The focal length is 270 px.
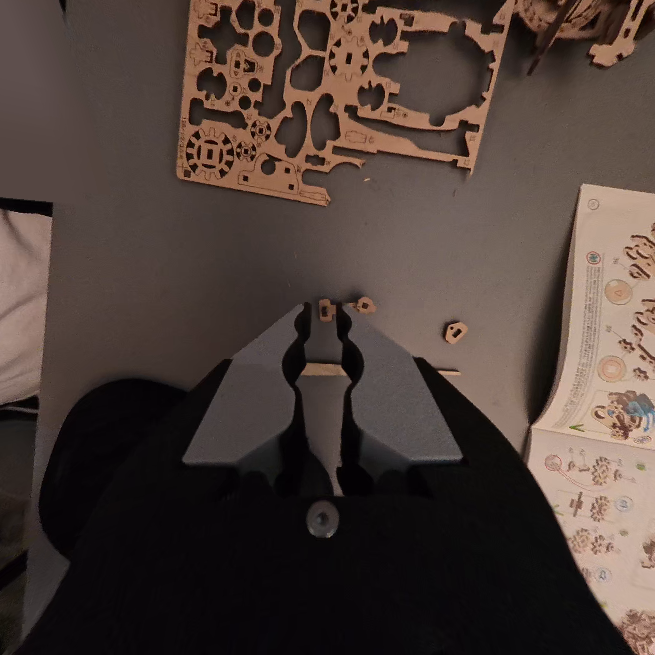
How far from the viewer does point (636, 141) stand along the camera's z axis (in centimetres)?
16.3

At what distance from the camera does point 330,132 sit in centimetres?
17.2

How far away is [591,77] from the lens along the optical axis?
0.163 m

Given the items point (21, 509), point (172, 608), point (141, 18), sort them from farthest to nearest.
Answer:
point (21, 509) > point (141, 18) > point (172, 608)

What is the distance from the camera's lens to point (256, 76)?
0.539ft

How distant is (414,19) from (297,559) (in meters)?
0.247

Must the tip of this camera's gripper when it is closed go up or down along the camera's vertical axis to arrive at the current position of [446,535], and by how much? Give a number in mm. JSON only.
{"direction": "down", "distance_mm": 49}

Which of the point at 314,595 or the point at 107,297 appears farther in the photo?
the point at 107,297

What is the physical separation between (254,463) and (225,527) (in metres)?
0.016

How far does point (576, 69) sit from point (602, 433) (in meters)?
0.218

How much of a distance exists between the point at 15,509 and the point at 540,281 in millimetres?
1584

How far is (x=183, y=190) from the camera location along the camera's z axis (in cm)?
18.1

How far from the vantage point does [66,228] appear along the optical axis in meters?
0.186

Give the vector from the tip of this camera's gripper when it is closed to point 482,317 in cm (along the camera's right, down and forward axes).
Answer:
(10.0, 0.7, 2.1)

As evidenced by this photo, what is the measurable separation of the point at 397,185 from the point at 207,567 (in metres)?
0.193

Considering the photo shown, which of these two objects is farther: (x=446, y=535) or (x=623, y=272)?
(x=623, y=272)

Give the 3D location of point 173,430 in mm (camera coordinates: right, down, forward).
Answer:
(-40, 26, 71)

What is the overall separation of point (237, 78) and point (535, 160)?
0.187m

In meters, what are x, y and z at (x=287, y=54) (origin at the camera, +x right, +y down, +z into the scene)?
(-0.025, -0.167, 0.168)

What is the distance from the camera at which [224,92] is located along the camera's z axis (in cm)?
17.2

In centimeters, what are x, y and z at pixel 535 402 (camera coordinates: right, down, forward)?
(13.2, 4.8, 17.4)

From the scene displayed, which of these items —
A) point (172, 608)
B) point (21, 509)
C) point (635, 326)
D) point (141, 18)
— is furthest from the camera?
point (21, 509)

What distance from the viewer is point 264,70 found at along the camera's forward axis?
164mm

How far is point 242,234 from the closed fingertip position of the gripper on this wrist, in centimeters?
7.7

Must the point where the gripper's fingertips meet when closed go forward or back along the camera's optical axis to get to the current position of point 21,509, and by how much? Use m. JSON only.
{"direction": "forward", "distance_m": 0.795}

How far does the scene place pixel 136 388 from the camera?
0.587 ft

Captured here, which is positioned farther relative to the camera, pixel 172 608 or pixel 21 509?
pixel 21 509
